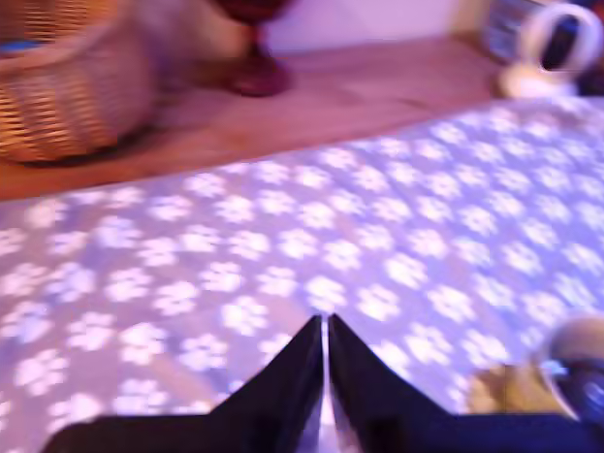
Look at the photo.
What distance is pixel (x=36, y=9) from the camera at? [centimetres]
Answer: That's 49.7 cm.
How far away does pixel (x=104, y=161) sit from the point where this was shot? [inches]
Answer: It's roughly 17.9 in from the lens.
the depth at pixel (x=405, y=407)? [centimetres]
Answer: Approximately 7.6 cm.
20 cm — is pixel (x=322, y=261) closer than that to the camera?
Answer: No.
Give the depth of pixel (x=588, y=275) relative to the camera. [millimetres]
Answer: Somewhere near 390 mm.
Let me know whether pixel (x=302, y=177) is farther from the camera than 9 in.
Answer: Yes.
